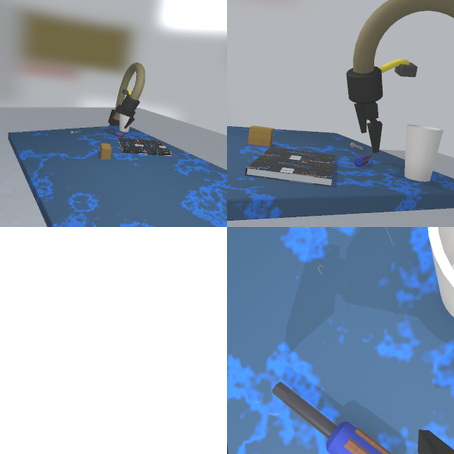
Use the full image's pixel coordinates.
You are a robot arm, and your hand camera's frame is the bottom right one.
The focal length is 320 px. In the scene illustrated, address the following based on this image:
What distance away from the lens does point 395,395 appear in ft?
0.674

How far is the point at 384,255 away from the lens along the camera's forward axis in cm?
21.1

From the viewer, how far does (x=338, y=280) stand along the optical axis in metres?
0.218

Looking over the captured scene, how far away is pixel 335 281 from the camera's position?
8.59 inches

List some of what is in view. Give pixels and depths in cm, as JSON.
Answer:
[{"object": "screwdriver", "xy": [347, 444], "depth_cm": 18.7}]

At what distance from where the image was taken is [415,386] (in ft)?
0.666

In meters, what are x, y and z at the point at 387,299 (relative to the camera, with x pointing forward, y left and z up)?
(0.210, -0.031, 0.027)

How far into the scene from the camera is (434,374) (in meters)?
0.201

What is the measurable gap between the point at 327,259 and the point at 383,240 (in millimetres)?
40

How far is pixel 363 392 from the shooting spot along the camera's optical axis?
0.210 metres

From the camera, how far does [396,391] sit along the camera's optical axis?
0.674 feet

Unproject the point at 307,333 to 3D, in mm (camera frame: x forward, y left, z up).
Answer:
(221, 23, 5)
